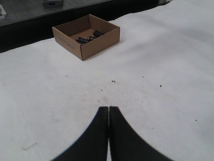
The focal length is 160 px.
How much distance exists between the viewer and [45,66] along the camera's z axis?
43.6 cm

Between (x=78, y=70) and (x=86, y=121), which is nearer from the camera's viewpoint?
(x=86, y=121)

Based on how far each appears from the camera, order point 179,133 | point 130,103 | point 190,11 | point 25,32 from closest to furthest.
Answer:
point 179,133 → point 130,103 → point 25,32 → point 190,11

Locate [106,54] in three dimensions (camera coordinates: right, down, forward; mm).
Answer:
(-2, -54, 473)

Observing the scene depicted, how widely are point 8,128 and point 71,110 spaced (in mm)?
114

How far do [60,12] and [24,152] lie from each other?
0.470m

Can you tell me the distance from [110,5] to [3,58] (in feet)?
1.445

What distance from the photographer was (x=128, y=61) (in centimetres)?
44.4

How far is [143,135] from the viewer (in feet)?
0.929

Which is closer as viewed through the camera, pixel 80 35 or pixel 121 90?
pixel 121 90

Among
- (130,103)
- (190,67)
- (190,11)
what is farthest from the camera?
(190,11)

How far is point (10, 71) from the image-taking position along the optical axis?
1.391ft

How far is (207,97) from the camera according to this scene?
1.128ft

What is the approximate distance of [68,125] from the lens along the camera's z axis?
0.992ft

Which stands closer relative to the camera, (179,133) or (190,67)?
(179,133)

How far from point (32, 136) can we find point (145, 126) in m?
0.199

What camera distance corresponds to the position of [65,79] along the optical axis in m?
0.398

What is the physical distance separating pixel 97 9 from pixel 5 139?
54.2cm

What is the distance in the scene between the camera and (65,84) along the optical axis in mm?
385

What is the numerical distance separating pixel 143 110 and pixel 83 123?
0.383 feet

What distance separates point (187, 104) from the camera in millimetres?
331

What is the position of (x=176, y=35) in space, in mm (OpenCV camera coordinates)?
(226, -126, 545)

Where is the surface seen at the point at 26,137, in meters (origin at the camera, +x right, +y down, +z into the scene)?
(-0.140, 0.110, 0.287)
